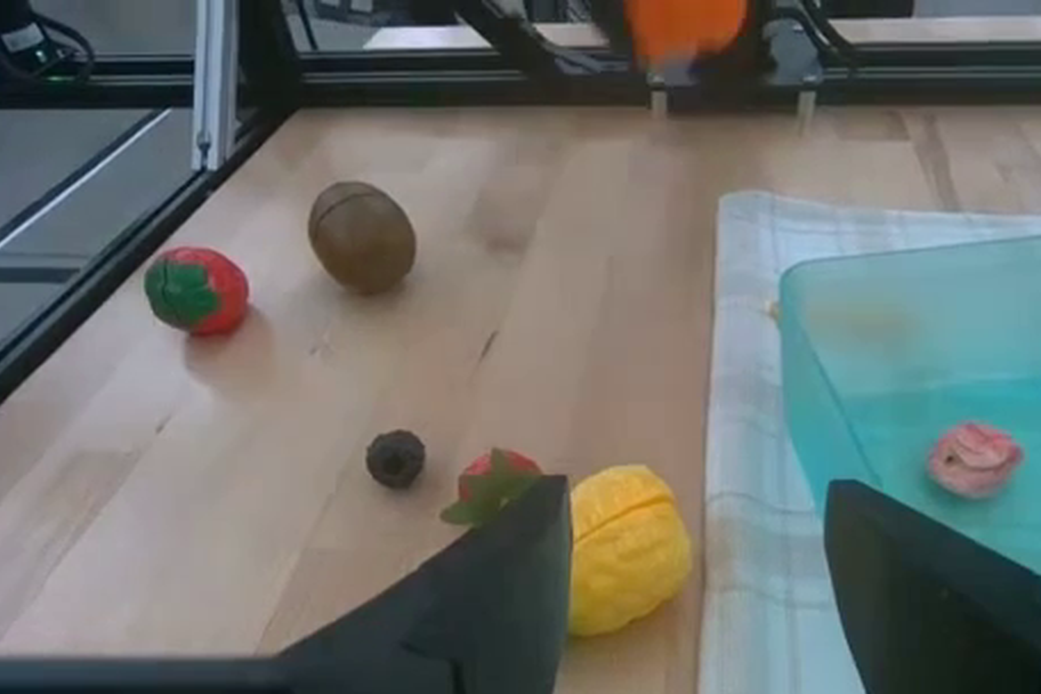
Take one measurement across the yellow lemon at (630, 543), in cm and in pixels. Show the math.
Physical span ≈ 5.0 cm
Endpoints: (630, 466), (630, 622)
Span in pixels = 622 − 466 = 156 px
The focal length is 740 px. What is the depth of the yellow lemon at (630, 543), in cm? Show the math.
Depth = focal length × physical span / span in pixels = 740 × 5.0 / 156 = 23.7 cm
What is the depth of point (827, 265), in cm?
27.9
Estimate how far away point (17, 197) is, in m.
2.260
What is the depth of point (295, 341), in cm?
37.4
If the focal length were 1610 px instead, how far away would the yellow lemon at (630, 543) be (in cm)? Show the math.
Depth = focal length × physical span / span in pixels = 1610 × 5.0 / 156 = 51.6 cm
